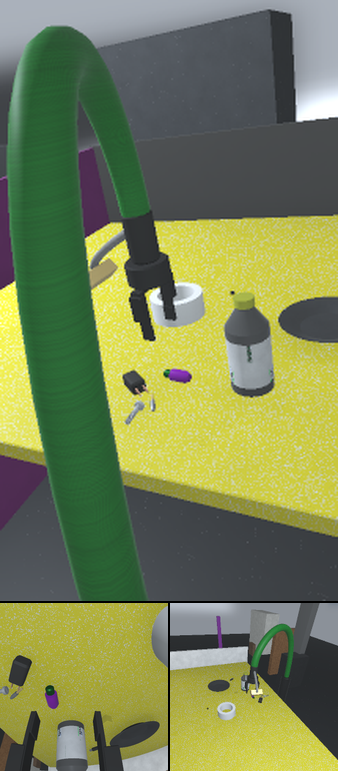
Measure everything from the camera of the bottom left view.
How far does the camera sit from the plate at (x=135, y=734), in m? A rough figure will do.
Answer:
I'd estimate 0.35 m.
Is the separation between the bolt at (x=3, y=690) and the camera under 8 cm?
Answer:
No
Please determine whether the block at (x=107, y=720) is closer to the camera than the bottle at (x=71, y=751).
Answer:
No
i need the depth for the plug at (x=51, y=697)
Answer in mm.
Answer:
It's roughly 180 mm from the lens.
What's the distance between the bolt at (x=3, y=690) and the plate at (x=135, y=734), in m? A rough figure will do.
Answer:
Roughly 0.39 m.
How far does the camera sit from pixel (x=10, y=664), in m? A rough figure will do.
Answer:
Roughly 0.15 m.
